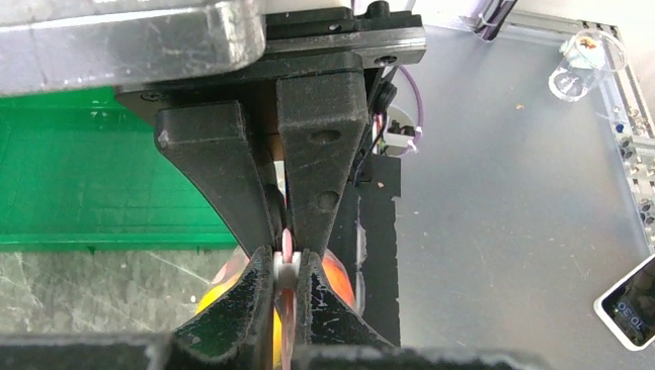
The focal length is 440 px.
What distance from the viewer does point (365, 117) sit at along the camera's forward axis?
106mm

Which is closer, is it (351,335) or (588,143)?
(351,335)

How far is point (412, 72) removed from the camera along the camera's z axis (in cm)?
75.5

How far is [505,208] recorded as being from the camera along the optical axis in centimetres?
64.6

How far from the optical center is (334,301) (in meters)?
0.10

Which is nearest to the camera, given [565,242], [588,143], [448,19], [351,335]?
[351,335]

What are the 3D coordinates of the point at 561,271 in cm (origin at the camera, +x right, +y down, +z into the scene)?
(32.4, 12.1, 61.2)

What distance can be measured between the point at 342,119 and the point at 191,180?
4.6 centimetres

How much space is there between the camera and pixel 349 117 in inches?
4.11

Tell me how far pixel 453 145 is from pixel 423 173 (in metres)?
0.08

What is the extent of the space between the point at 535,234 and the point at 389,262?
22.8cm

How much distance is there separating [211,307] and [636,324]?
672mm

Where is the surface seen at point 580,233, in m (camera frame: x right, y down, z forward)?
(0.371, 0.071, 0.650)

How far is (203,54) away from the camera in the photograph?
62mm

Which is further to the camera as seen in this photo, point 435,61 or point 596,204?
point 435,61

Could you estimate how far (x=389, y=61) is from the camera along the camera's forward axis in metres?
0.12

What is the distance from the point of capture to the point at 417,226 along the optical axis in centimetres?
60.6

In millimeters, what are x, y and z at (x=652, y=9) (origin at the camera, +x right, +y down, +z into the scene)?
(656, -354, 922)

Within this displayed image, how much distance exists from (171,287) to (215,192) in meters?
0.43

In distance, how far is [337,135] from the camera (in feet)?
0.37

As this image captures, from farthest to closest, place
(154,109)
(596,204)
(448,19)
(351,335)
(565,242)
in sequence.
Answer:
(448,19) > (596,204) > (565,242) > (154,109) > (351,335)

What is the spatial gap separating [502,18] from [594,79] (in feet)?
0.63

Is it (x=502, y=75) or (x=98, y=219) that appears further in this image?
(x=502, y=75)
